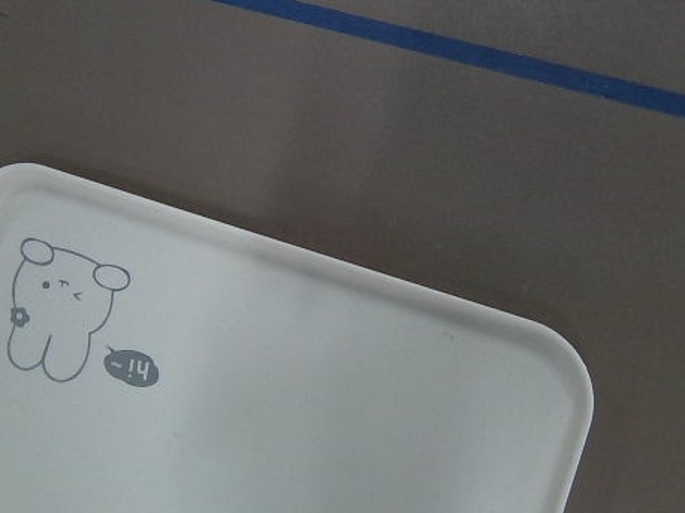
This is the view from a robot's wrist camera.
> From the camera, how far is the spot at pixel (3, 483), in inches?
13.2
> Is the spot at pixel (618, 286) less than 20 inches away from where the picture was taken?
yep
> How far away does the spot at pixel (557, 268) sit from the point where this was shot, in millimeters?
317
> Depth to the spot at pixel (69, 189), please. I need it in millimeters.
336
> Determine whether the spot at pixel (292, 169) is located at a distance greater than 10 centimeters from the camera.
yep
